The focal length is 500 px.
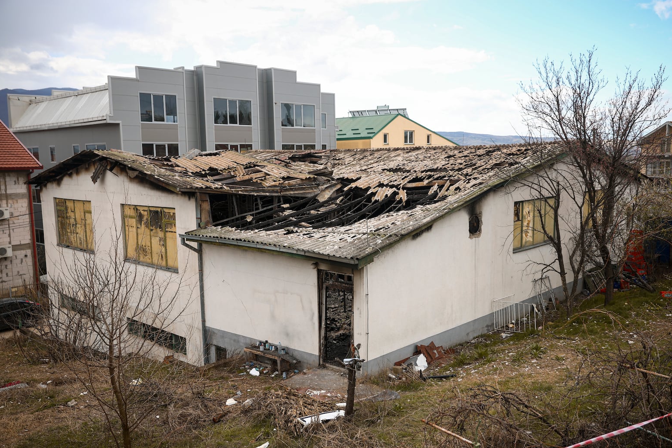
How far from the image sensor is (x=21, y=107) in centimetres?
4002

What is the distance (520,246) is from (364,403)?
8.43 metres

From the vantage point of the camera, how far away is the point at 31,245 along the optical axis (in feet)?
82.4

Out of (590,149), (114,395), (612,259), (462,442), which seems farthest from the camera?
(612,259)

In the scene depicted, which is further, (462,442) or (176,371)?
(176,371)

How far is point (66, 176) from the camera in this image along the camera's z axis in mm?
17986

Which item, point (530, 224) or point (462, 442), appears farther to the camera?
point (530, 224)

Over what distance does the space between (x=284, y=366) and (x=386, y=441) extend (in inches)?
176

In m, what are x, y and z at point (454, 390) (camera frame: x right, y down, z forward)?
(2.01, 2.81, 8.49)

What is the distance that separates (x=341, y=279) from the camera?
411 inches

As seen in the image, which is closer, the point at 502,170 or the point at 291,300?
the point at 291,300

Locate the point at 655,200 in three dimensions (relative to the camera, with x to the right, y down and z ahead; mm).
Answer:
(9453, -700, 14834)

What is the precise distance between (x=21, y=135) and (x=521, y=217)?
38388 mm

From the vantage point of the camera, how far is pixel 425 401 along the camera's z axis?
334 inches

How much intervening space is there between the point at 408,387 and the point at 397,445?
2.75m

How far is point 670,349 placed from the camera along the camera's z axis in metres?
6.86

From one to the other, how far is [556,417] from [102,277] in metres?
8.05

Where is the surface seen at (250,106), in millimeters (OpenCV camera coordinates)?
(-6307, -8716, 37206)

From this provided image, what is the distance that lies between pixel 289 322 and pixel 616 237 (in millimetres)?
11341

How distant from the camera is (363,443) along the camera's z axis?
22.1 ft

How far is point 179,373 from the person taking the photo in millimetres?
11608

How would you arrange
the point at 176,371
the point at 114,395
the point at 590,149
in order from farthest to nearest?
the point at 590,149
the point at 176,371
the point at 114,395

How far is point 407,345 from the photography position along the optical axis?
11.1m
